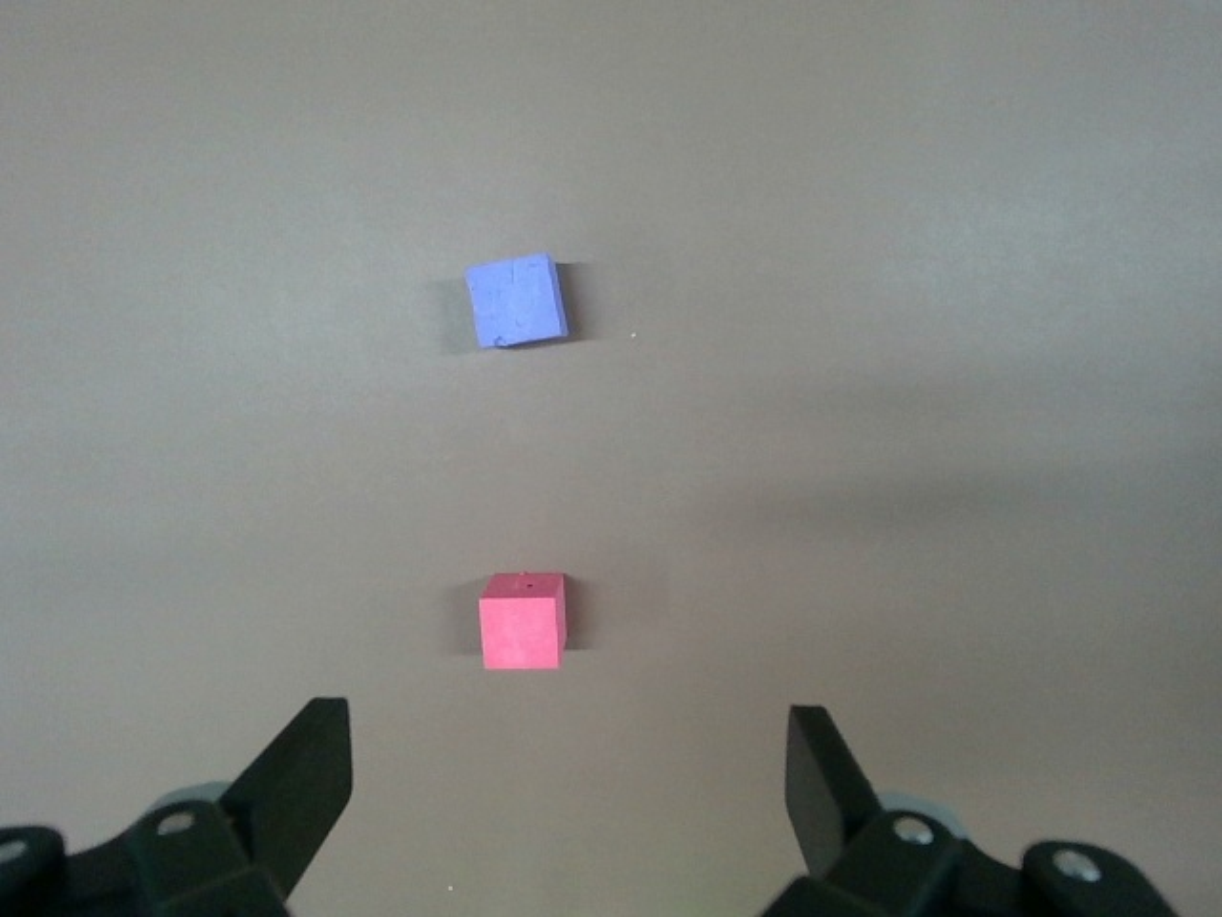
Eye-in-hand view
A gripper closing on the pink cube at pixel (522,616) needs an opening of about 2.6 in.
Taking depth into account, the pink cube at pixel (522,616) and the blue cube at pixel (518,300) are 9.4 in apart.
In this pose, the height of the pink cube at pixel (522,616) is 2.3 in.
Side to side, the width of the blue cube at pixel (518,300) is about 2.4 in.
